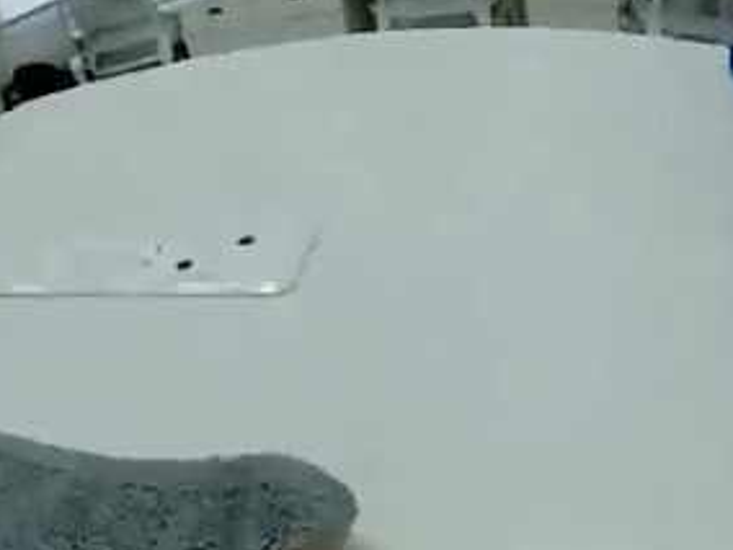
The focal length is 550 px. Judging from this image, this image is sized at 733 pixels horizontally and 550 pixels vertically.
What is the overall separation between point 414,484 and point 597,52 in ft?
1.910

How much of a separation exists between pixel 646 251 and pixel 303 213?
0.179 metres

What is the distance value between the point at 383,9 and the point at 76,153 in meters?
2.090

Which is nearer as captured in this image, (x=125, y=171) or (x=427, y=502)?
(x=427, y=502)

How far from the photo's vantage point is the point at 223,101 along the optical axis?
1.729 feet

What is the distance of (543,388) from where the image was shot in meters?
0.176

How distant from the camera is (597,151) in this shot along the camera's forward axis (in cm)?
33.2

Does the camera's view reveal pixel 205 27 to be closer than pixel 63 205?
No

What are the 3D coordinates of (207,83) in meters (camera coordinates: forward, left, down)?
(0.611, 0.179, -0.233)

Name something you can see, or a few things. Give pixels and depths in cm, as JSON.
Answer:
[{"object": "flat white plate", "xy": [130, 264], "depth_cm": 27.3}]

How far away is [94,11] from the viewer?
7.454ft

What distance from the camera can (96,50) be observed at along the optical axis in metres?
2.351

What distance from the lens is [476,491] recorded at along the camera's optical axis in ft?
0.481

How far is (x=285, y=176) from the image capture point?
341 mm

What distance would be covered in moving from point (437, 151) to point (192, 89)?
15.23 inches

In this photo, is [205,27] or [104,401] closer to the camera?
[104,401]

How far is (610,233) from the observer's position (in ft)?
0.820

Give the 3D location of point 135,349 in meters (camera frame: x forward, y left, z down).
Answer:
(0.214, 0.096, 0.031)
